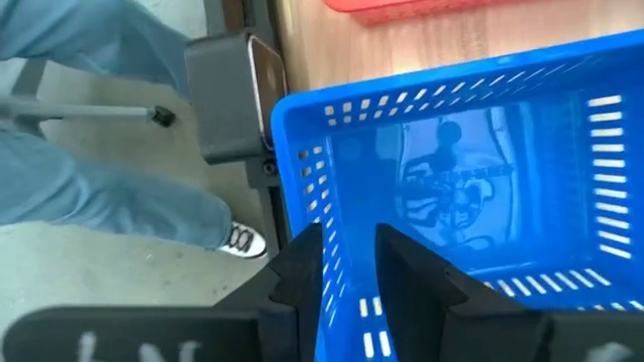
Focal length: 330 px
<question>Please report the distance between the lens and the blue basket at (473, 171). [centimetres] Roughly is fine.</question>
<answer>Roughly 16 centimetres.</answer>
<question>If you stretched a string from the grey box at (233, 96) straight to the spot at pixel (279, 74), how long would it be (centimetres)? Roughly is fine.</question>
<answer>Around 4 centimetres.</answer>
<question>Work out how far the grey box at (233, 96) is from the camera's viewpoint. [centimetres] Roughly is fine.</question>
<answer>It's about 11 centimetres away.</answer>
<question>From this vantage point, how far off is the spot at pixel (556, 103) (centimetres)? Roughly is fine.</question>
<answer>The camera is 16 centimetres from the spot at pixel (556, 103).</answer>
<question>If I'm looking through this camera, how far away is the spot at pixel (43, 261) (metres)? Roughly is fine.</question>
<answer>Estimated at 0.77 metres.</answer>
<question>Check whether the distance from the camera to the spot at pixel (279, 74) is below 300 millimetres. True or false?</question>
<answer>true</answer>
